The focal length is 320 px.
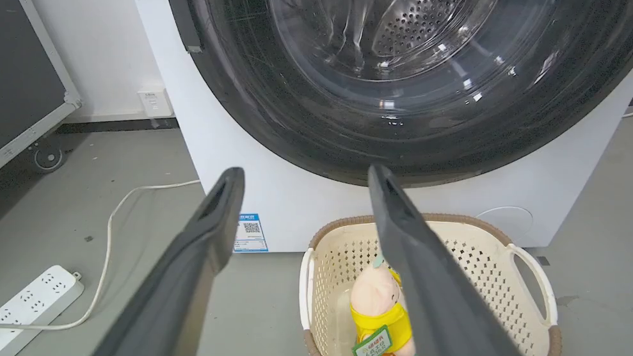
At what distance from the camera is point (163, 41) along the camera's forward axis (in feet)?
1.167

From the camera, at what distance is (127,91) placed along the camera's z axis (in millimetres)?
1020

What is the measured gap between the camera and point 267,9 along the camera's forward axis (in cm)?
34.0

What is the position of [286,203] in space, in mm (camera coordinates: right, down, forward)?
(-51, 42, 527)

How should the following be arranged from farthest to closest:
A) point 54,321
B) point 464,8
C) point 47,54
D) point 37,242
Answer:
point 47,54
point 37,242
point 54,321
point 464,8

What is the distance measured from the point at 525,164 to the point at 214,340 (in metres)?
0.566

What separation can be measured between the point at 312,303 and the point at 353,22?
367mm

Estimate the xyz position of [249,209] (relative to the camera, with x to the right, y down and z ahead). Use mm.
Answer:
(-116, 53, 538)

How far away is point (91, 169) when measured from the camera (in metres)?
0.959

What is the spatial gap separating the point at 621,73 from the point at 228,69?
16.65 inches

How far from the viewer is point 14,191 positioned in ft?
2.989

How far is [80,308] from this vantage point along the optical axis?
60.4cm

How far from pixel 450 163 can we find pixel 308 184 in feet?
0.688

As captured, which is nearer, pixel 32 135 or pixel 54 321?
pixel 54 321

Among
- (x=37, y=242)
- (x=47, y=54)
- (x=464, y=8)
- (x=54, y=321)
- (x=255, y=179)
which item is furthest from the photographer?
(x=47, y=54)

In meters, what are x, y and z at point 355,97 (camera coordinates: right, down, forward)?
(0.052, -0.109, 0.417)

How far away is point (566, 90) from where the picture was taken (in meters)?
0.332

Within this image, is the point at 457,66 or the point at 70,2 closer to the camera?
the point at 457,66

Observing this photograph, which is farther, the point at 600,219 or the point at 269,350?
the point at 600,219

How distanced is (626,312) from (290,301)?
56.6 cm

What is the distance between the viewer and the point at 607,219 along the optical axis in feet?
2.127

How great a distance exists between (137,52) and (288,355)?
3.057ft

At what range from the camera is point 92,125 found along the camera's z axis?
111.4 centimetres
